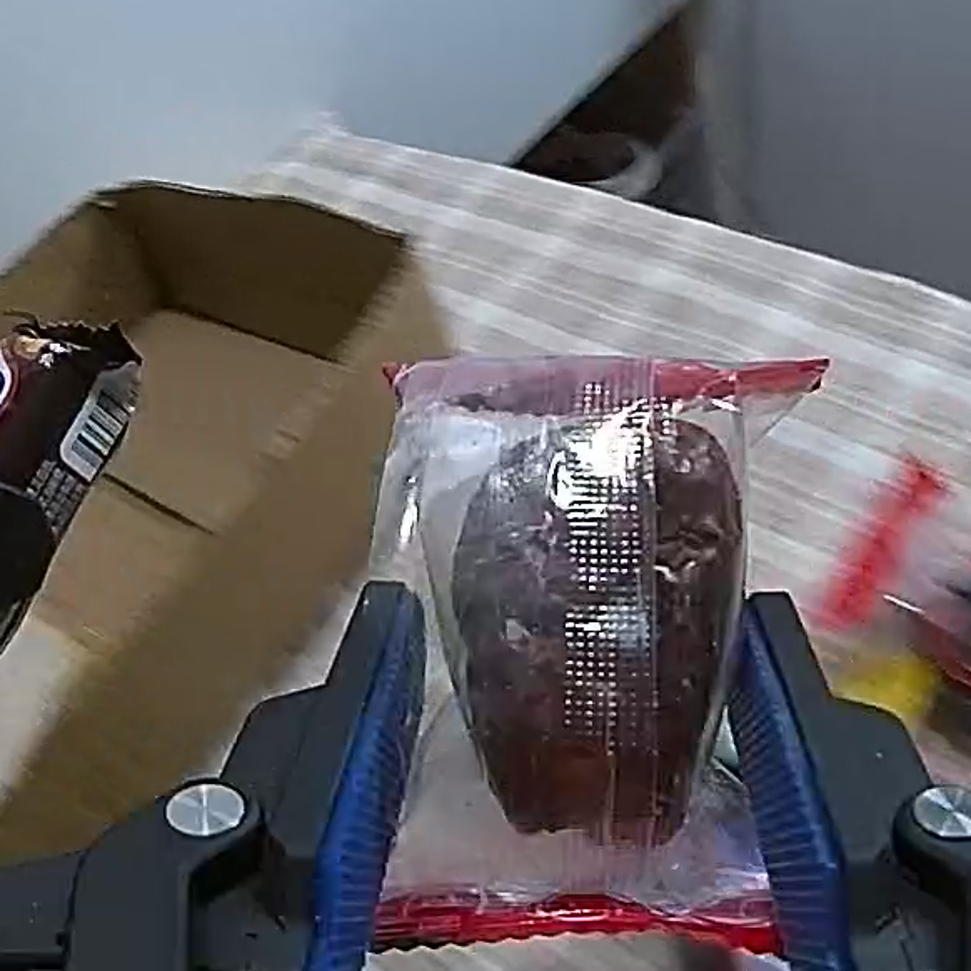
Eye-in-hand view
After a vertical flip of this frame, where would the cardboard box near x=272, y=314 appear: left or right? left
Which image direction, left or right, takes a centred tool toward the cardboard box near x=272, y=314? left
